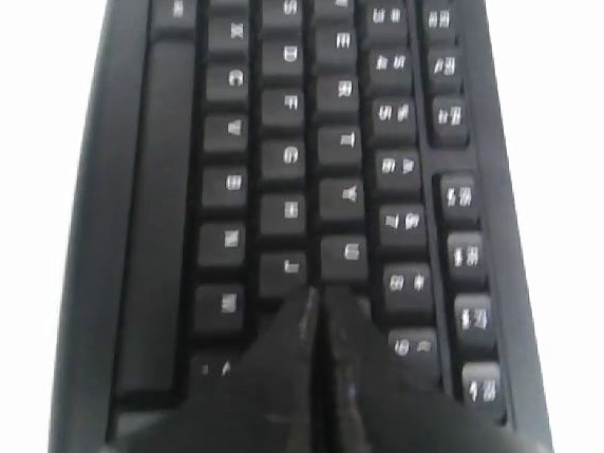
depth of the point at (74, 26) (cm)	20.4
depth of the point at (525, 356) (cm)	15.6
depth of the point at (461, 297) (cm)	15.7
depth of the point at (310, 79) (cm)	18.1
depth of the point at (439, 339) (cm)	15.6
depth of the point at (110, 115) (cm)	18.0
